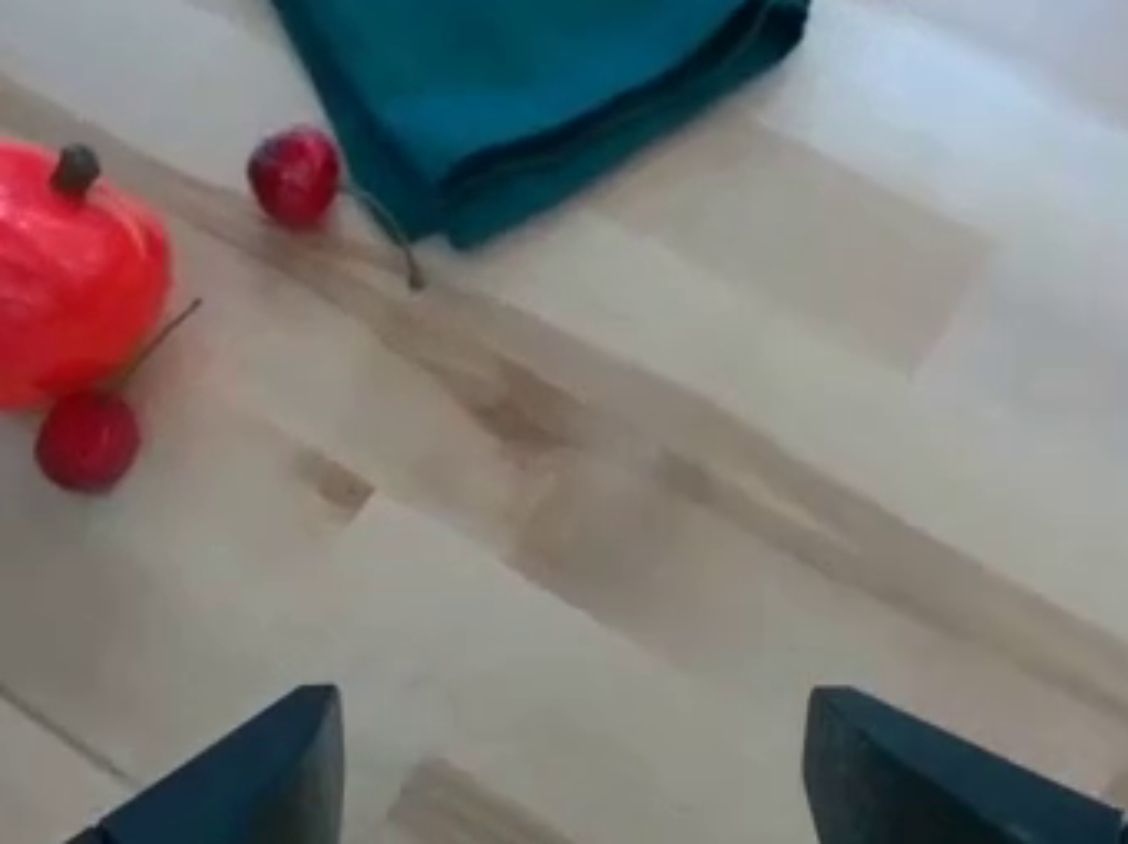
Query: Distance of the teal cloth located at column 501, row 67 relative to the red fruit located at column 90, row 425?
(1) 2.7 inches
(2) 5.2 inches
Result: 2
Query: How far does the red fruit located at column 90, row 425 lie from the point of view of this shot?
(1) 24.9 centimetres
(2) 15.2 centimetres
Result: 1
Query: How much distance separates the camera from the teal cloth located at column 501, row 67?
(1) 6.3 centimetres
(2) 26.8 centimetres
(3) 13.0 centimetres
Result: 2
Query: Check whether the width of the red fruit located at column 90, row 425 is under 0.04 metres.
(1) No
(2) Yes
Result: 2
